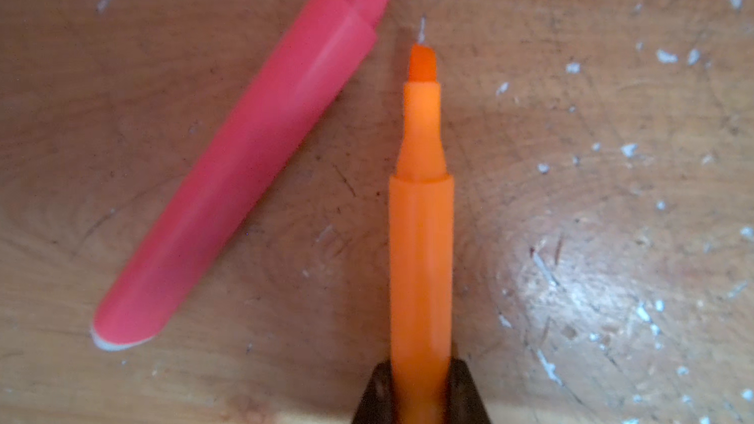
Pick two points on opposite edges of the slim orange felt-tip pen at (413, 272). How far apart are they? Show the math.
Real size: about 1.4 cm
Endpoints: (390, 272), (451, 273)
Apparent size = sqrt((451 - 390)^2 + (273 - 272)^2) = 61 px
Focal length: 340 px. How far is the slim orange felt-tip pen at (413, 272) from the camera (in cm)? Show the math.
Depth = focal length * real size / apparent size = 340 * 1.4 / 61 = 7.8 cm
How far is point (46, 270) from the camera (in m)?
0.095
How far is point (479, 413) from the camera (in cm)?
7.6
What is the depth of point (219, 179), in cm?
7.6
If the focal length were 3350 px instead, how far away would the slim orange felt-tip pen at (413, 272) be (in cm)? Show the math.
Depth = focal length * real size / apparent size = 3350 * 1.4 / 61 = 76.9 cm
